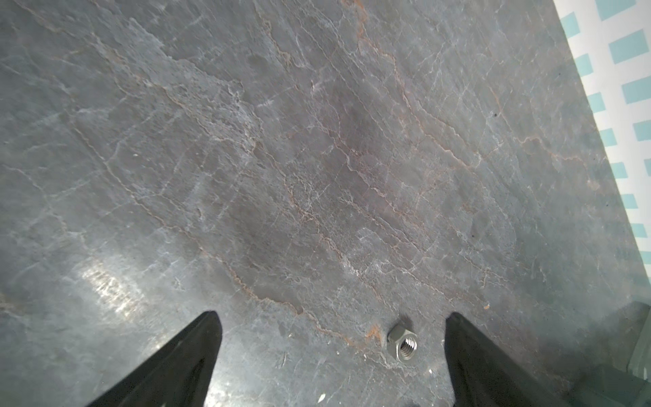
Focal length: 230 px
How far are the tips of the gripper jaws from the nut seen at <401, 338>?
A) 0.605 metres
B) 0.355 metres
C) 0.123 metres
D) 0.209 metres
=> C
